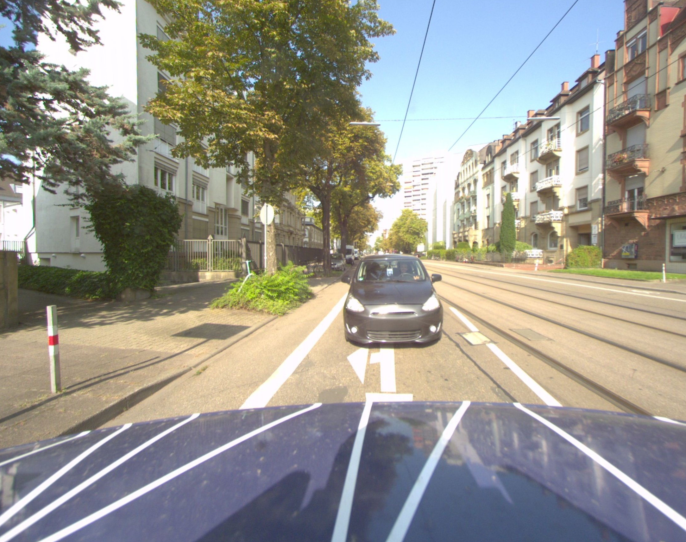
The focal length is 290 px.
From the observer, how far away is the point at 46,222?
23590mm

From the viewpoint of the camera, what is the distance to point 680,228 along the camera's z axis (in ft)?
53.3

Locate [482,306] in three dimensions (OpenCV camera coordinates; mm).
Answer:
(4084, 1031, 8084)

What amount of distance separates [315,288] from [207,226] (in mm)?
14245

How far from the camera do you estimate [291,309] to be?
8616 mm

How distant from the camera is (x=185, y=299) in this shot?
9985 mm

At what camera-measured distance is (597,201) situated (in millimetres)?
21723

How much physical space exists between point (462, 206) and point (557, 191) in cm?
2925

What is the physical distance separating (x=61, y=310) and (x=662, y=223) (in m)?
29.8

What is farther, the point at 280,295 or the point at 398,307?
the point at 280,295

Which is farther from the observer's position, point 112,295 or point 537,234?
point 537,234

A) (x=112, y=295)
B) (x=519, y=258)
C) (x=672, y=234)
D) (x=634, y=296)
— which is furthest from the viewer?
(x=519, y=258)

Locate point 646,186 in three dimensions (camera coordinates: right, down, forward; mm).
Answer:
(21057, -5801, 17757)

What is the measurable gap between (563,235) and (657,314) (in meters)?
23.5

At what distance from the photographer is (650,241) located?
17645 millimetres

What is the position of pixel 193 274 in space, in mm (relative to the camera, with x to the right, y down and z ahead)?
(-7967, 178, 16536)

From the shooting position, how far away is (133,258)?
8.15 m

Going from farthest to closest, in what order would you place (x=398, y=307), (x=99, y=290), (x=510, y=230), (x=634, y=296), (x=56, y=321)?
(x=510, y=230)
(x=634, y=296)
(x=99, y=290)
(x=56, y=321)
(x=398, y=307)

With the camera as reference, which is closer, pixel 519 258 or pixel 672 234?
pixel 672 234

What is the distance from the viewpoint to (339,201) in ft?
92.9

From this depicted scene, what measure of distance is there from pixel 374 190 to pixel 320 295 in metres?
20.4

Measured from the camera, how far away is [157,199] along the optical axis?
865cm

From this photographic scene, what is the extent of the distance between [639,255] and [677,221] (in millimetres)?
3241
